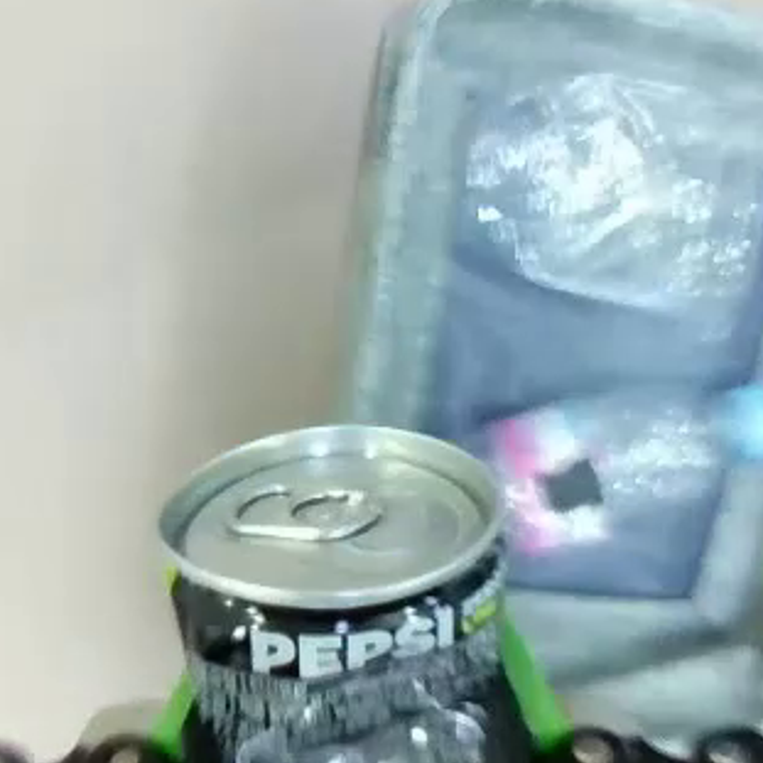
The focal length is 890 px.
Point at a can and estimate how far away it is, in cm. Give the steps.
Pixel: (339, 565)
Opposite edges: (178, 612), (500, 548)
Size in the image = √((500 − 178)² + (612 − 548)²) = 328 px
True size ≈ 4.5 cm
Depth = focal length × true size / size in the image = 890 × 4.5 / 328 = 12.2 cm
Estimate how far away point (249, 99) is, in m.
0.34
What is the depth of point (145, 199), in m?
0.35
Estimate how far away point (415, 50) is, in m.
0.26
